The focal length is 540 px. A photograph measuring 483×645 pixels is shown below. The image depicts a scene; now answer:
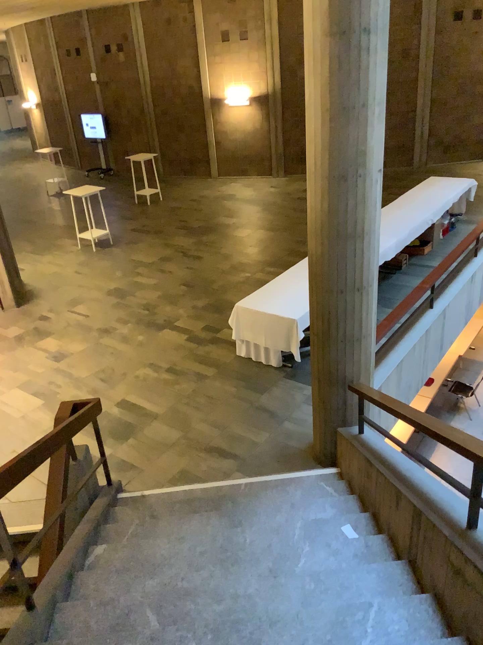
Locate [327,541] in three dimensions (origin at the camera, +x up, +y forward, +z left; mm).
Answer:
(-1390, 3301, -533)

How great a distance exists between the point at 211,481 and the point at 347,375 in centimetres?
152

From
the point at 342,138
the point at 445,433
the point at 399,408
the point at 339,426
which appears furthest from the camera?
the point at 339,426

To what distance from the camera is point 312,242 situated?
392cm

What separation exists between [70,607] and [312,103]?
3.29 m

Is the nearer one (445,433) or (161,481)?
(445,433)

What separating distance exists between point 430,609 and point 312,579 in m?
0.61

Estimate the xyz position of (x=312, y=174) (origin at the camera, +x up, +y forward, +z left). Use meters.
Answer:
(0.97, 3.68, -0.49)

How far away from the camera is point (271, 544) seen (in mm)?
3330

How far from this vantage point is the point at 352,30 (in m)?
3.25

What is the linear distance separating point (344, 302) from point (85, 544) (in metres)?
2.51

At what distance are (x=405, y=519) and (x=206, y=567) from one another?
1185 mm

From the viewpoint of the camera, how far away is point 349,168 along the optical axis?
3629 millimetres

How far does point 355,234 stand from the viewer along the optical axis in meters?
3.80

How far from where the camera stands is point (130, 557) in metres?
3.42

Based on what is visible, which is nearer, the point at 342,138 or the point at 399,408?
the point at 399,408

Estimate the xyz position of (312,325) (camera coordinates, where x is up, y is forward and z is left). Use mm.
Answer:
(-76, 4289, -572)

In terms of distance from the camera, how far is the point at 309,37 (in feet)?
10.7

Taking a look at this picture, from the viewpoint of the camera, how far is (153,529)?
3791mm

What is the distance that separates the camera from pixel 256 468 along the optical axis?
4.87m

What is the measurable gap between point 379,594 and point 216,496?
1842 mm

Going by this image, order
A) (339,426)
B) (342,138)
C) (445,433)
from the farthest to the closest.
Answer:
(339,426) > (342,138) > (445,433)
